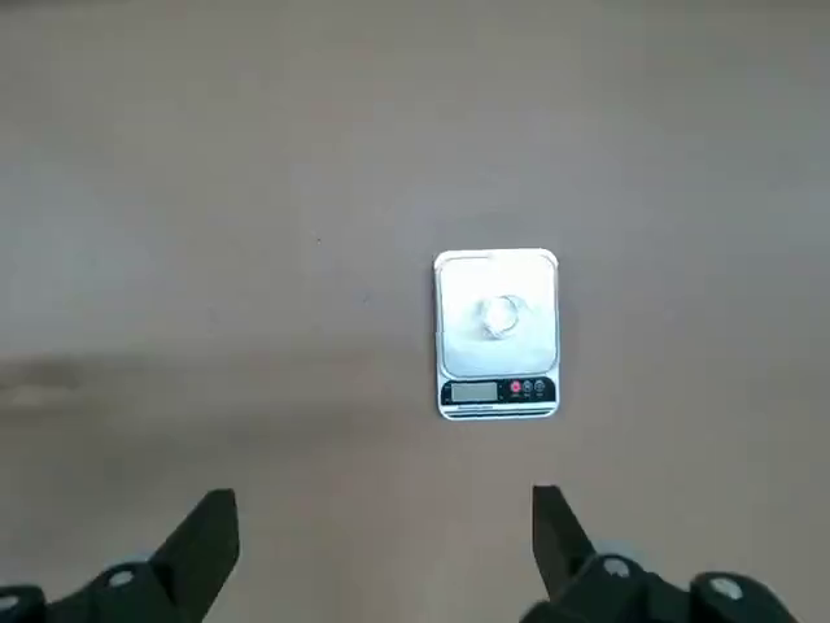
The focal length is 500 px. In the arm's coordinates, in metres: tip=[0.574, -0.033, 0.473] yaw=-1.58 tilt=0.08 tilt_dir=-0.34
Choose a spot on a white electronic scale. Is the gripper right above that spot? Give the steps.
White electronic scale: pixel (497, 332)
Where the gripper would land: (401, 342)
Gap right in the image: about 0.112 m
Gap up in the image: about 0.013 m
Image right, in the arm's axes = (cos(yaw), sin(yaw)) = (cos(-1.58), sin(-1.58)) = (-0.009, -1.000)
Image up, in the arm's axes = (-sin(yaw), cos(yaw)) = (1.000, -0.009)
Move = gap right * image right + gap up * image up = 0.112 * (-0.009, -1.000) + 0.013 * (1.000, -0.009) = (0.012, -0.112) m
New position = tip + move = (0.574, -0.033) + (0.012, -0.112) = (0.586, -0.145) m
Length of the move = sqrt(0.012^2 + (-0.112)^2) = 0.113 m
Lined up (within 0.02 m)? 0.113 >= 0.02, so no
